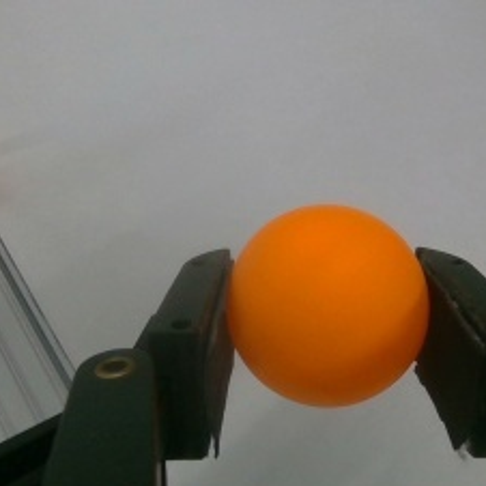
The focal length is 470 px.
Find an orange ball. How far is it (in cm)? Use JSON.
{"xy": [330, 293], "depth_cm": 6.8}
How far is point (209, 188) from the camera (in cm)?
23.3
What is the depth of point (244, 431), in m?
0.180
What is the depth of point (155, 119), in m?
0.248
